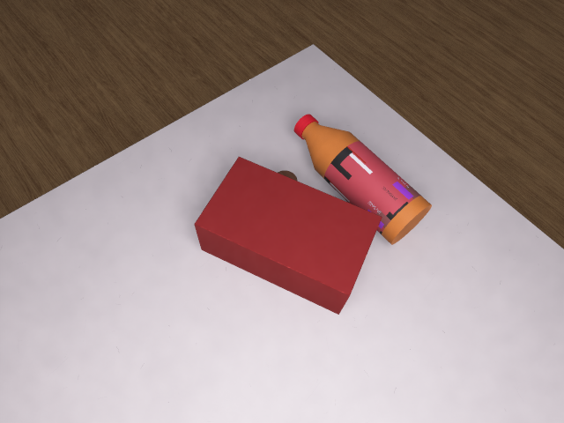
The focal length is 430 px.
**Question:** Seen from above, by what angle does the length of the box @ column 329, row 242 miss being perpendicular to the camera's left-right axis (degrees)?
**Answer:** Approx. 69°.

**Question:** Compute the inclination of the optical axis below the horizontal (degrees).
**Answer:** Approx. 61°.

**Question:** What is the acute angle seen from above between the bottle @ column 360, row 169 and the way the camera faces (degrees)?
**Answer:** Approx. 45°.

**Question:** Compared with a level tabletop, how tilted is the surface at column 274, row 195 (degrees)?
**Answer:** Approx. 0°.

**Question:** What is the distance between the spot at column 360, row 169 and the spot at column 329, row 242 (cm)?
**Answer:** Approx. 10 cm.

